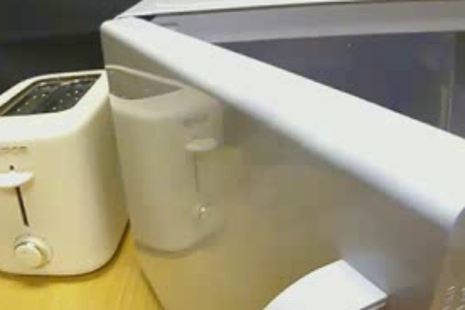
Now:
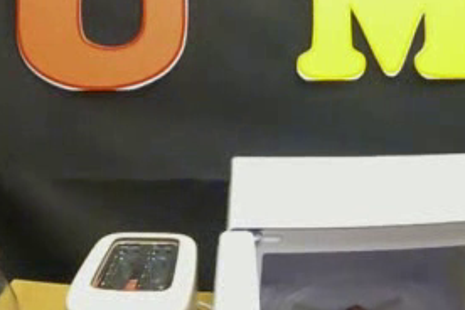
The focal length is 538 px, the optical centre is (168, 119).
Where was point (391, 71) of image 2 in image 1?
out of view
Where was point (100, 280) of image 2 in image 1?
[2, 112]
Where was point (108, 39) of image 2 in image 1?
out of view
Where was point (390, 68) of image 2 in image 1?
out of view
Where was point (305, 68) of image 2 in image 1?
out of view
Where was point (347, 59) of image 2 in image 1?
out of view
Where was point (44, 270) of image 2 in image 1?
out of view
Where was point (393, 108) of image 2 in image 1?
out of view
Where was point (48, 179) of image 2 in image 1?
out of view
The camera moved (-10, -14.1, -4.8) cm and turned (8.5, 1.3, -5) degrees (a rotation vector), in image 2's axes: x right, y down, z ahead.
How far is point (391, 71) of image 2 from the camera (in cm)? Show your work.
Match in image 1: out of view, so can't triangulate
Estimated depth ≈ 85.5 cm
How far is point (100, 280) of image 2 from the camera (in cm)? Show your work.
Match in image 1: (2, 112)
Lens distortion: too large to triangulate
Estimated depth ≈ 53.4 cm
